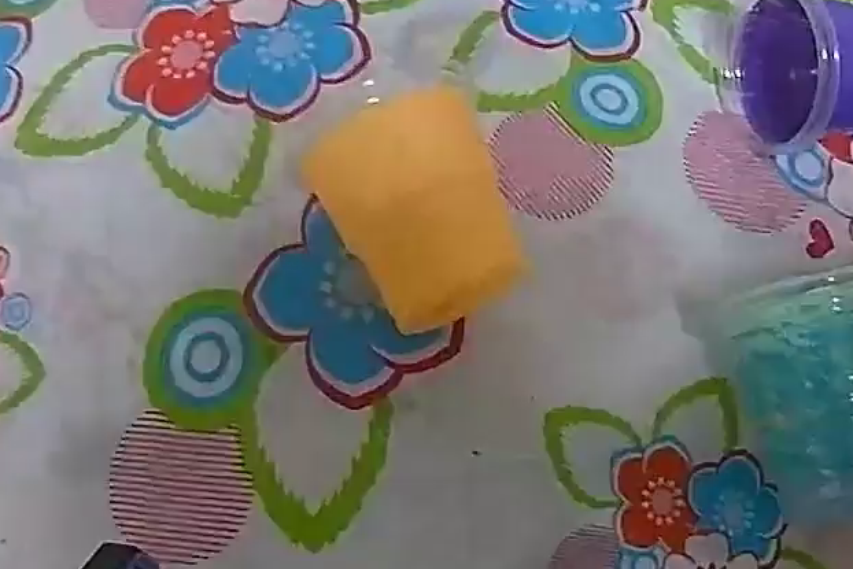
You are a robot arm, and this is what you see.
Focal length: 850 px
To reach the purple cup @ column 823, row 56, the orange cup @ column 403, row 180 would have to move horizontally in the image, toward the right.
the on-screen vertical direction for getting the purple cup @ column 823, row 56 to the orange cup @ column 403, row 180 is down
